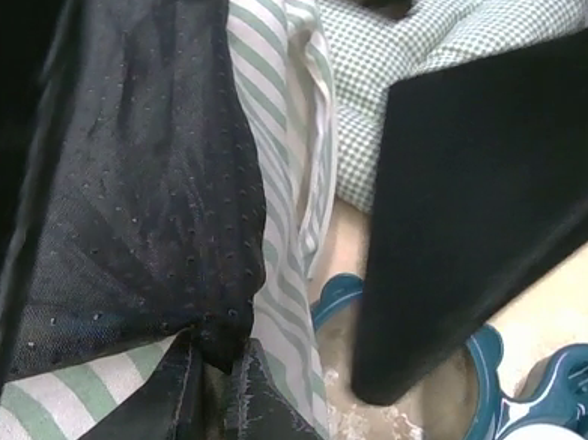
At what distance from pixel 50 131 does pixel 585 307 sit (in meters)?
0.484

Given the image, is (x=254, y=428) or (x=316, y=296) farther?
(x=316, y=296)

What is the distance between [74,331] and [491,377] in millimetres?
297

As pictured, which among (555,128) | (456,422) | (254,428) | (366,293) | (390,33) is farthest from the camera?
(390,33)

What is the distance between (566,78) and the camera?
10.6cm

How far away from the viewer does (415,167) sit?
0.131 m

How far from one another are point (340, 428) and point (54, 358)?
0.315 metres

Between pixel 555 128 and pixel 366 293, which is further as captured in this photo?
pixel 366 293

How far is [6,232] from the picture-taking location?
6.7 cm

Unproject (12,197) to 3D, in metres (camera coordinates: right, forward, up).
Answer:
(-0.032, 0.065, 0.003)

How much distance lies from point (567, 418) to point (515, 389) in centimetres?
4.3

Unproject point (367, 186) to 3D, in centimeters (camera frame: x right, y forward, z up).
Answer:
(5.7, 47.2, 2.6)

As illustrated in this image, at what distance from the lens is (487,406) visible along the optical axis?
1.215ft

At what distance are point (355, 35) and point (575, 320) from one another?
300mm

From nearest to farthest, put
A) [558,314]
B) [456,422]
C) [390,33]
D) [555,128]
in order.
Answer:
1. [555,128]
2. [456,422]
3. [558,314]
4. [390,33]

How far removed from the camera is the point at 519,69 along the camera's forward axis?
0.113 metres

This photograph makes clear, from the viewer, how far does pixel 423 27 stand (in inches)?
21.71

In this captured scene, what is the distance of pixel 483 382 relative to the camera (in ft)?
1.230

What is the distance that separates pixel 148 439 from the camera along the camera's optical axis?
0.264 ft

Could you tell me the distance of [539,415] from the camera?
15.69 inches

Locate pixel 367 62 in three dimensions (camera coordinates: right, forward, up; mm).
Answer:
(63, 526, 137)

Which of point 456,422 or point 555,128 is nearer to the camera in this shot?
point 555,128

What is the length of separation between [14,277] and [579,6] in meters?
0.619
